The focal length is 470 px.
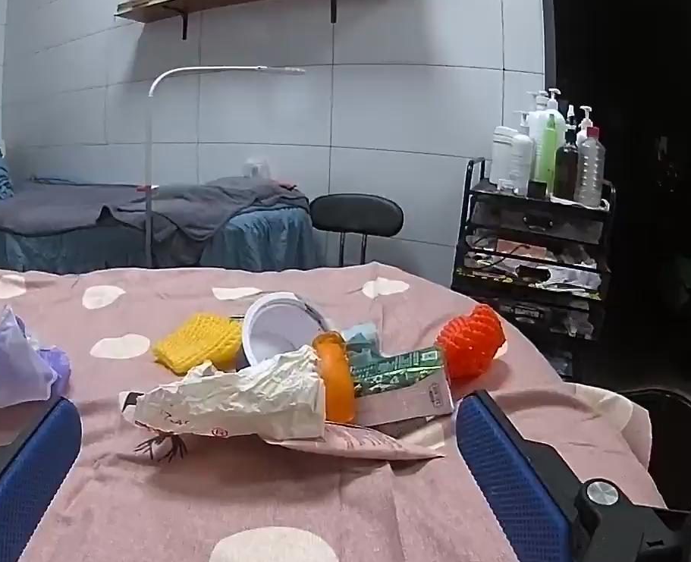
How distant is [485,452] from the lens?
0.10 m

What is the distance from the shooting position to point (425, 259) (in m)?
1.56

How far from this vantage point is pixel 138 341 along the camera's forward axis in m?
0.46

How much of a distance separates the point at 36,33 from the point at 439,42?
2.37 metres

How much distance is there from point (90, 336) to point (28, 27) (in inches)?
111.38

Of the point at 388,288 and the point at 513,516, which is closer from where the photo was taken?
the point at 513,516

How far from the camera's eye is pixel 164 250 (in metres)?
1.04

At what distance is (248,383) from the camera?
0.810 ft

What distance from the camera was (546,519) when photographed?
0.230 ft

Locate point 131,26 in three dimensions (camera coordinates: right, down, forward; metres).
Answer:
(-0.959, -1.198, 1.771)

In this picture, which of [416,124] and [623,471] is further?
[416,124]

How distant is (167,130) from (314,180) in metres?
0.75

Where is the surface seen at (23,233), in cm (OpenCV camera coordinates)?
(-100.8, -14.4, 121.4)

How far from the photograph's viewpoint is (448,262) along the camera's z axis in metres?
1.53

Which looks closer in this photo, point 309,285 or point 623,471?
point 623,471

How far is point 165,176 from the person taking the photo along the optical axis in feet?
6.35

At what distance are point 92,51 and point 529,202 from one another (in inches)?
85.79
